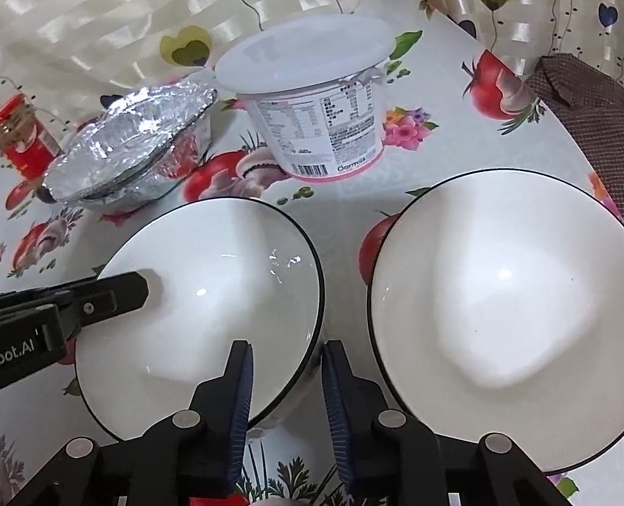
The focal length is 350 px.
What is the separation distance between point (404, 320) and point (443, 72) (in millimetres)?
246

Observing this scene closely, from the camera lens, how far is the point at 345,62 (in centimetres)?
17.1

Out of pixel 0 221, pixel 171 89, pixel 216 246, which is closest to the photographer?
pixel 216 246

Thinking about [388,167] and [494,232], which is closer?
[494,232]

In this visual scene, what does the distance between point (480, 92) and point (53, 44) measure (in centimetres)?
49.4

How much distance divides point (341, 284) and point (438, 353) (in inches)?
2.68

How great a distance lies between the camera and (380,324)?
111 mm

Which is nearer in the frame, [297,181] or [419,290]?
[419,290]

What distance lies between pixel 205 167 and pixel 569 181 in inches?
11.03

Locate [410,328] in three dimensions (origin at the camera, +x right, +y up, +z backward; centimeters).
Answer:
(3.8, -2.8, -12.8)

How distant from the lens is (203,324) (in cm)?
17.1

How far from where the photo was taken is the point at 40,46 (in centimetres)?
30.1

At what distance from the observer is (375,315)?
112 millimetres

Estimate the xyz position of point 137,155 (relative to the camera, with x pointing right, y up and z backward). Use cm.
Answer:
(-18.2, 10.4, -32.9)

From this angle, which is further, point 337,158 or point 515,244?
point 337,158

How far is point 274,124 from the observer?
0.205 m

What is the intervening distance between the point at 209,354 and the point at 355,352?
73 mm

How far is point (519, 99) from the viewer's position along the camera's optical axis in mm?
209

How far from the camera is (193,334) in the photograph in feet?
0.558

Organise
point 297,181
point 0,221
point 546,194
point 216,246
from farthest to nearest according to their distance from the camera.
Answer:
point 0,221
point 297,181
point 216,246
point 546,194

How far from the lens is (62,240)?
28.7cm

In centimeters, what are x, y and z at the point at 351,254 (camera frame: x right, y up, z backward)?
(2.3, -0.1, -20.4)

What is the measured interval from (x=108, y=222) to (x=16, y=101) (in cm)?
19.0
